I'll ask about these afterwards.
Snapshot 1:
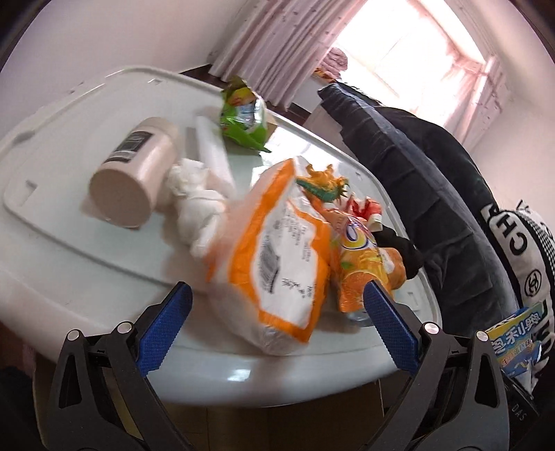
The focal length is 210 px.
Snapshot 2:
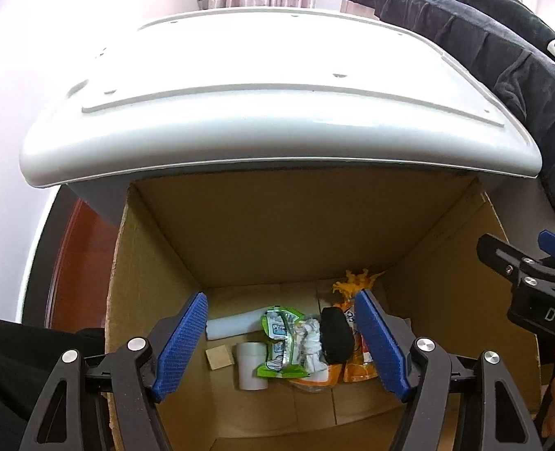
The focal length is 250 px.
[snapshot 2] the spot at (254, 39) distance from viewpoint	25.6 centimeters
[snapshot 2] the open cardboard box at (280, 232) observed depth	27.9 centimeters
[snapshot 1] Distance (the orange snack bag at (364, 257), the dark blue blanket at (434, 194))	35.9 centimeters
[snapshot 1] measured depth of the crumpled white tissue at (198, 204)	12.0 centimeters
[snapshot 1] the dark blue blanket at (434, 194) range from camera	37.8 centimeters
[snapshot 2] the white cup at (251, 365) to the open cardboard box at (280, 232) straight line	22.5 centimeters
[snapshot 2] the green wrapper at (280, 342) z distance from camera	33.8 centimeters
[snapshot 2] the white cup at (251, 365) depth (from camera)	34.7 centimeters
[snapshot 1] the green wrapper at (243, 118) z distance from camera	22.8 centimeters
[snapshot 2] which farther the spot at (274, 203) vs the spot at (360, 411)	The spot at (360, 411)
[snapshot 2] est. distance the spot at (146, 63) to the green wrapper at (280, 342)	40.7 centimeters
